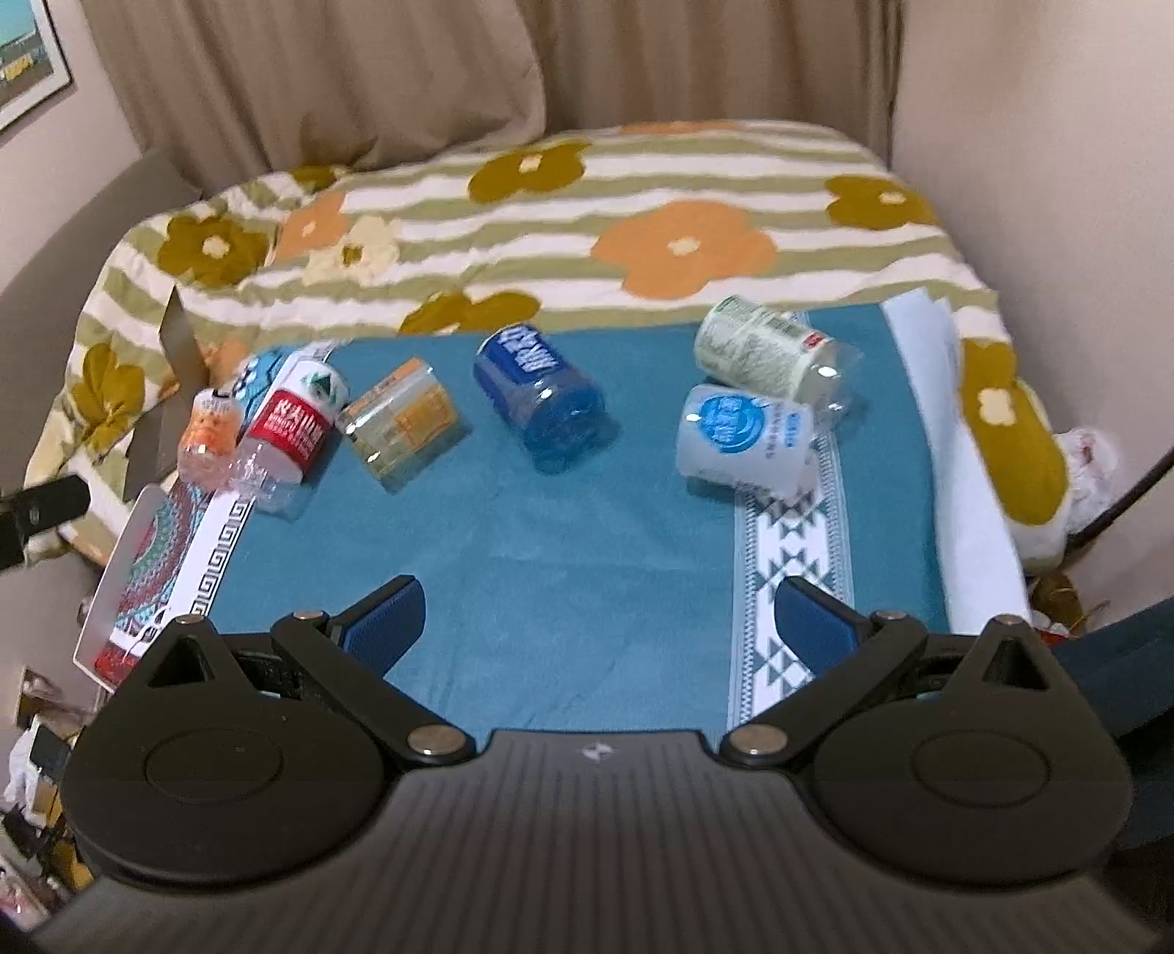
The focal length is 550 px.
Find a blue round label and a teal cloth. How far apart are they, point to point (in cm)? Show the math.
Blue round label: at (731, 422), depth ≈ 30.1 cm
Teal cloth: at (580, 594), depth ≈ 31.6 cm
Difference in the image plane ≈ 13.2 cm
Depth difference = 31.6 - 30.1 = 1.5 cm
Straight-line distance = √(difference in the image plane² + depth difference²) = √(13.2² + 1.5²) = 13.3 cm
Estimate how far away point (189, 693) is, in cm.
5.3
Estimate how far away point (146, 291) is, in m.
0.92
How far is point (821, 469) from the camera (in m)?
0.34
